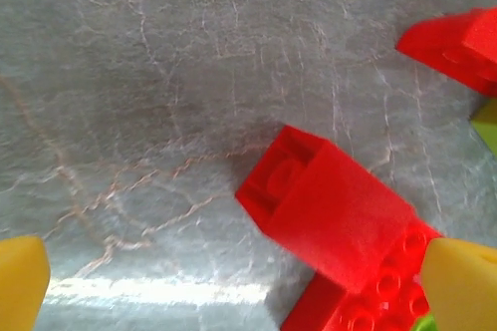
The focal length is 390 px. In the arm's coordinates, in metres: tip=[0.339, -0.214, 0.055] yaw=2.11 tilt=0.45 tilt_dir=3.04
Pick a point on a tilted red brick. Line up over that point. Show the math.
Tilted red brick: at (329, 204)
Spot straight below the gripper: (201, 202)
Offset right in the image ≈ 0.031 m
Offset up in the image ≈ 0.006 m
Image right, in the arm's axes = (cos(yaw), sin(yaw)) = (cos(2.11), sin(2.11)) = (-0.513, 0.858)
Image up, in the arm's axes = (-sin(yaw), cos(yaw)) = (-0.858, -0.513)
Move = offset right × image right + offset up × image up = 0.031 × (-0.513, 0.858) + 0.006 × (-0.858, -0.513) = (-0.021, 0.024) m
New position = tip + move = (0.339, -0.214) + (-0.021, 0.024) = (0.318, -0.190) m
Distance to move = √((-0.021)² + 0.024²) = 0.032 m
Already lined up (within 0.02 m)? 0.032 ≥ 0.02, so no
